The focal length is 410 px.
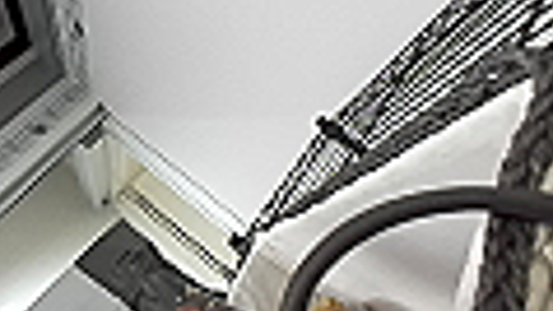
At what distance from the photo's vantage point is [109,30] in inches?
45.19

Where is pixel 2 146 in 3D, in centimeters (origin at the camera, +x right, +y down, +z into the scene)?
(-100.7, -3.4, 137.0)

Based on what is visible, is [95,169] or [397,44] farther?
[95,169]

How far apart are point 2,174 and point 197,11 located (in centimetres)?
101.6

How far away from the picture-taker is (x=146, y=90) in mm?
1278

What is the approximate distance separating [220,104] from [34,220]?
2031 millimetres

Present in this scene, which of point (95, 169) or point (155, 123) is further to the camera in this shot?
point (95, 169)

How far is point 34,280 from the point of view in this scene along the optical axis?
2.36 metres

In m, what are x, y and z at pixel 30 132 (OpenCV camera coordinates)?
(-0.932, -0.088, 1.426)

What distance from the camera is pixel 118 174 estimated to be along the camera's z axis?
92.61 inches

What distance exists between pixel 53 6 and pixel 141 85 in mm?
355

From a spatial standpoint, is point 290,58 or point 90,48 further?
point 90,48

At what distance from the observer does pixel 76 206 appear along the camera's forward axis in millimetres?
2553

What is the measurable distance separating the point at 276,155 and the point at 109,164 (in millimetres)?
1375

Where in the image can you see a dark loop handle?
(388, 220)

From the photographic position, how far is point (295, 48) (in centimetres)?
81.5

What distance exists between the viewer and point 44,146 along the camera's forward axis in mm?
1427

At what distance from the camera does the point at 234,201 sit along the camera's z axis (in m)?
1.48
